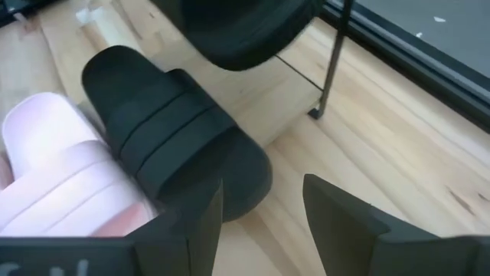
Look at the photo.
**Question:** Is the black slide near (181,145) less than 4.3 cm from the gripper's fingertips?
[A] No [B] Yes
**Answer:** A

